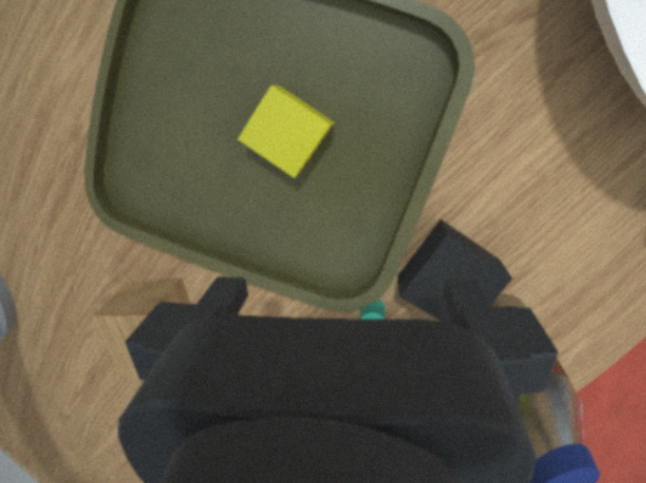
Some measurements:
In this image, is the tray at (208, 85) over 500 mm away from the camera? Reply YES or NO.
NO.
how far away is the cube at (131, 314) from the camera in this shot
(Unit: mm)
208 mm.
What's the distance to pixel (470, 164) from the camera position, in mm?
196 mm.
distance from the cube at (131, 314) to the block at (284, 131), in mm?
138 mm.
